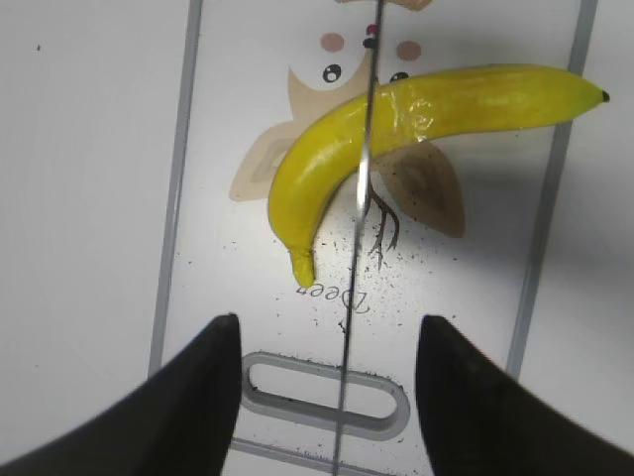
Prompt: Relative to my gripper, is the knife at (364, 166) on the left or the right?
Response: Right

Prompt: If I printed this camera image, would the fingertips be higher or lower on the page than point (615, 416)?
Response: Higher

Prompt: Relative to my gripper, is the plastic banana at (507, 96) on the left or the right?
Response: Right

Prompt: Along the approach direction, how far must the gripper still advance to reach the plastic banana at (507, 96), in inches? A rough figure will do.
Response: Roughly 6 inches

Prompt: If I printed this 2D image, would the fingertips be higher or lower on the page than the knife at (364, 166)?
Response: Lower

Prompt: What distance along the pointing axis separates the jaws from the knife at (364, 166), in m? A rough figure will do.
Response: Roughly 0.16 meters

